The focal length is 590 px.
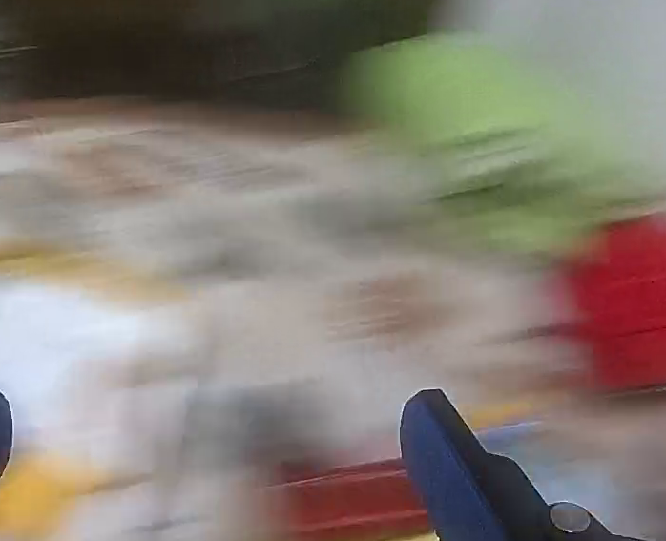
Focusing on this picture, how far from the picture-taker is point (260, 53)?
1210mm

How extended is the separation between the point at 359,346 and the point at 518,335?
21.2 cm

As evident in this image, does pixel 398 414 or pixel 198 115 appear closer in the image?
pixel 398 414

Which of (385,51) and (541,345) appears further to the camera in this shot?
(385,51)

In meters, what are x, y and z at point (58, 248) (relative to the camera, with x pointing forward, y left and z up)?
(0.509, 0.256, 0.020)

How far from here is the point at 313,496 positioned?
13.19 inches

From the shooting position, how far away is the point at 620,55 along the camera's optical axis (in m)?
0.935

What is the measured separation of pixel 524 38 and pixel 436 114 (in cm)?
64.0

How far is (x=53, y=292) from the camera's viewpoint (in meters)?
0.430

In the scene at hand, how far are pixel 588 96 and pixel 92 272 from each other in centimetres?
94.7

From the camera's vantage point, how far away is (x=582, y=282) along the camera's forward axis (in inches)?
23.58

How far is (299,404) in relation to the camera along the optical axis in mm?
458

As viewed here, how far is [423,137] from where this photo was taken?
701 mm

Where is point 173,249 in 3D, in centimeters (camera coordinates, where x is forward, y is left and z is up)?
(56.3, 15.7, 2.1)

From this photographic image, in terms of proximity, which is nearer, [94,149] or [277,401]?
[277,401]

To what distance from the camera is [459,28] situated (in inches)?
51.19

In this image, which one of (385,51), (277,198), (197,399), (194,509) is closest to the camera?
(194,509)

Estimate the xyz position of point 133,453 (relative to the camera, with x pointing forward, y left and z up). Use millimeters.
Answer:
(350, 125, -120)

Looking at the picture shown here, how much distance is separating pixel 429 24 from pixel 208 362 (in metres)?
1.086

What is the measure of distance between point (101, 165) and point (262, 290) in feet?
0.888

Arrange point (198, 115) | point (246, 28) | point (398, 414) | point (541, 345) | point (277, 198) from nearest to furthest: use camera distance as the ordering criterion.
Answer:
1. point (398, 414)
2. point (541, 345)
3. point (277, 198)
4. point (198, 115)
5. point (246, 28)

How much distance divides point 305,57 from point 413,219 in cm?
64.8

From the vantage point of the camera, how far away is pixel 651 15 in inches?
33.59
